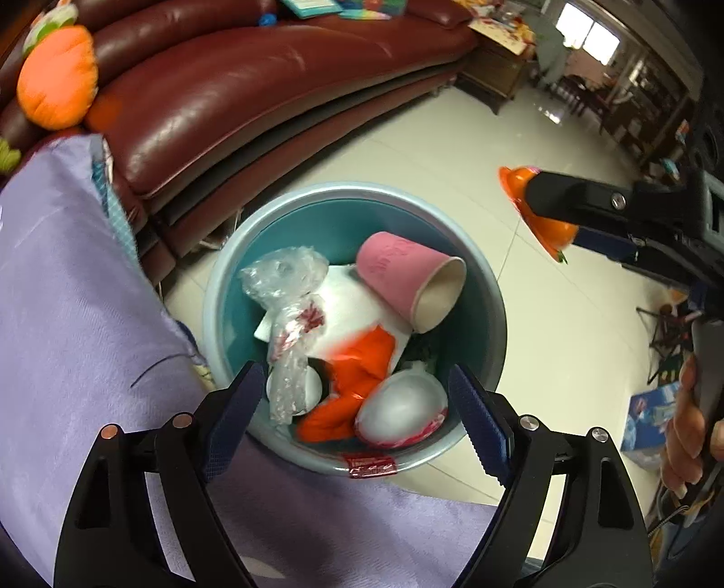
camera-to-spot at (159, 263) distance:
0.450 m.
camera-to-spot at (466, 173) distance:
0.947 m.
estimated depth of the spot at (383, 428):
0.187 m.
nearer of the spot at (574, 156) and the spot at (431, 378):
The spot at (431, 378).
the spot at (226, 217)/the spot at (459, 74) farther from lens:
The spot at (459, 74).
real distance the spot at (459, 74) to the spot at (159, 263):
1.811 m.
